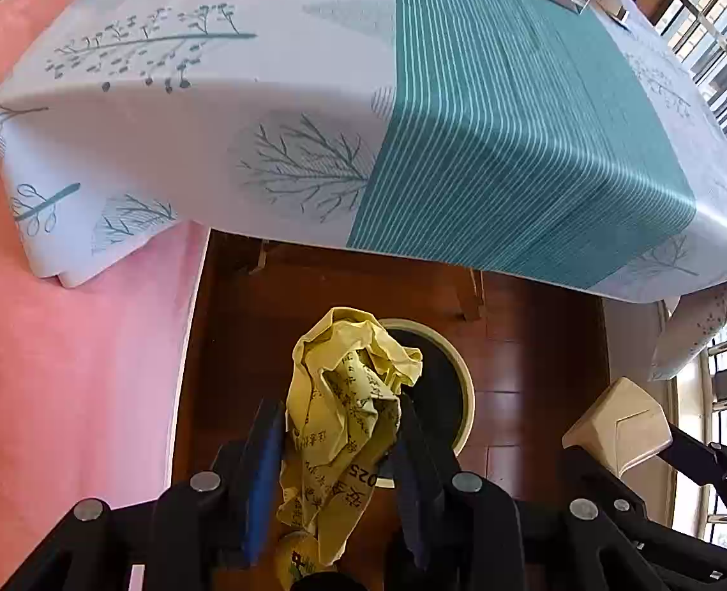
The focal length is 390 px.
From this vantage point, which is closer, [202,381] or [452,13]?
[452,13]

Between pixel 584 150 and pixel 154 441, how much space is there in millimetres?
430

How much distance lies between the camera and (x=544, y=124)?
0.602 feet

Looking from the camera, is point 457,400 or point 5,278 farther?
point 457,400

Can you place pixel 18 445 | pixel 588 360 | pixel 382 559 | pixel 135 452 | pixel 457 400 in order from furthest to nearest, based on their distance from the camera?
pixel 588 360 > pixel 382 559 > pixel 457 400 > pixel 135 452 > pixel 18 445

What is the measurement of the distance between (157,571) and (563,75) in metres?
0.306

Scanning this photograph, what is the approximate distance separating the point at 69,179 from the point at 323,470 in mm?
240

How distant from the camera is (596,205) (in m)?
0.210

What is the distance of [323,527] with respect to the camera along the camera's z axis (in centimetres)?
11.0

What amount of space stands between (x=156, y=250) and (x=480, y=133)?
0.932ft

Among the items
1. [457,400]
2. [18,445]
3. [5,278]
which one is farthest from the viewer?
[457,400]

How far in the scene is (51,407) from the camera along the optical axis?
0.214m

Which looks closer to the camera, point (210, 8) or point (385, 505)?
point (210, 8)

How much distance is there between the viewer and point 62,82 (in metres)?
0.140

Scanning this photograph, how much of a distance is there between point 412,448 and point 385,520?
72.5cm

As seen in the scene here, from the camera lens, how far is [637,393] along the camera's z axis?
0.528ft

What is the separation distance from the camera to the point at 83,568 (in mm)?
43

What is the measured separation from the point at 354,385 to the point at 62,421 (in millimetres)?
255

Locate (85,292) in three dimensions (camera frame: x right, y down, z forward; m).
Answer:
(-0.213, -0.004, 0.248)

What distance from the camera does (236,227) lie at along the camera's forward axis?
270 mm

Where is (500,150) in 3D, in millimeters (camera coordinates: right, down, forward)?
(71, -74, 184)

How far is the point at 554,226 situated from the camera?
239 millimetres

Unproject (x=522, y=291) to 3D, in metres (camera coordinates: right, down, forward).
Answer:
(0.397, -0.012, 0.926)
